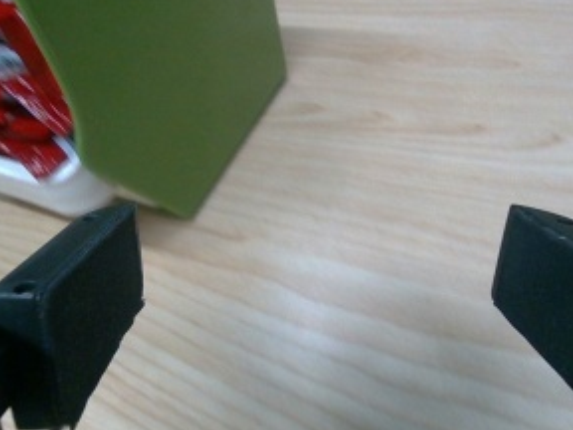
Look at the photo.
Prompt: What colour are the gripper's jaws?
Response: They are a very dark colour, close to black.

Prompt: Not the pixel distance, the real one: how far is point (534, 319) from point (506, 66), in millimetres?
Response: 199 mm

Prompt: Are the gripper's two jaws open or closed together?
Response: The jaws are open, with a wide gap between them.

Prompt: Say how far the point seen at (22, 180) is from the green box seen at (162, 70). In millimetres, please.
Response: 63 mm

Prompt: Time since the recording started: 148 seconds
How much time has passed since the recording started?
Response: 148 seconds

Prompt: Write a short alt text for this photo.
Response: A robot gripper's dark jaws over a light wood surface, with a green box-like object holding red packets at the upper left.

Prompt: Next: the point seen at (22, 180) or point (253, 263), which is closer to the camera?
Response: the point seen at (22, 180)

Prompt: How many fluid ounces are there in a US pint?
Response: 16 fluid ounces

